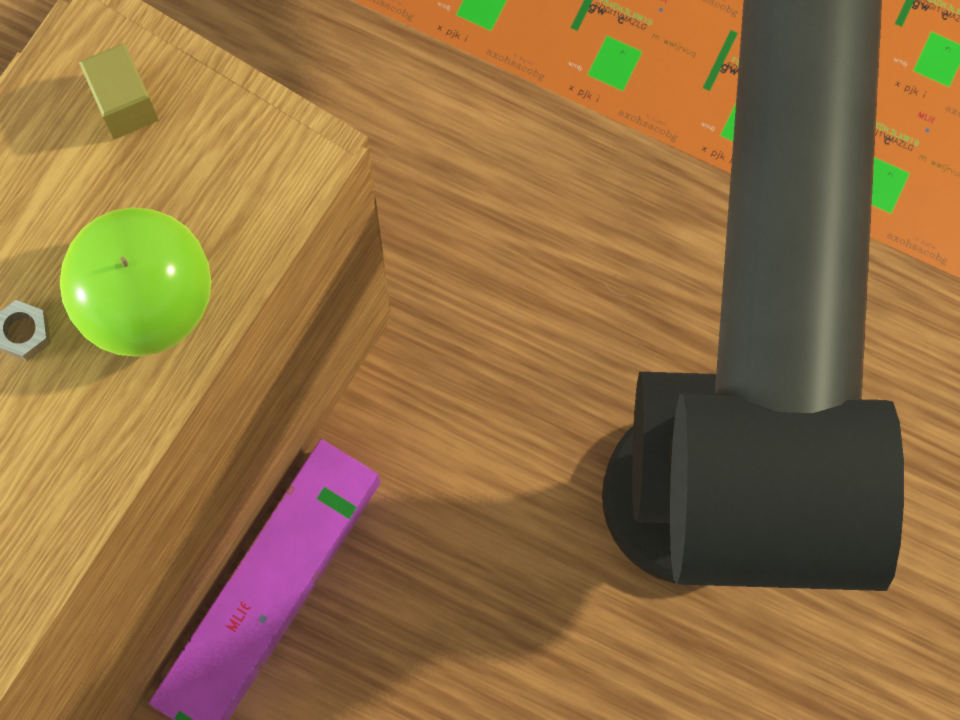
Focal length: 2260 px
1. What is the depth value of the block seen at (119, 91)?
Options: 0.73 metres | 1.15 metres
1.15 metres
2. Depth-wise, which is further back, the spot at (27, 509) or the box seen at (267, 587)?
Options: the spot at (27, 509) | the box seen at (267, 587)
the box seen at (267, 587)
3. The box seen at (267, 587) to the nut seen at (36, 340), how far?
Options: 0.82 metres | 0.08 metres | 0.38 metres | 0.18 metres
0.38 metres
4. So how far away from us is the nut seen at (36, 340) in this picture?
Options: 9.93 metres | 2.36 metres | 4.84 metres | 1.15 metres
1.15 metres
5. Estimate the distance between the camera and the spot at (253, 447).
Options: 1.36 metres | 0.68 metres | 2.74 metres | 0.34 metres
1.36 metres
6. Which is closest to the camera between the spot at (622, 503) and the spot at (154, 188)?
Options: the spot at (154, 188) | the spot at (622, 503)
the spot at (154, 188)
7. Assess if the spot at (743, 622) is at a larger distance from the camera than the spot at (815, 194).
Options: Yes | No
Yes
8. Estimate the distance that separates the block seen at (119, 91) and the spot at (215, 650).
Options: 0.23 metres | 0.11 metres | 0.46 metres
0.46 metres
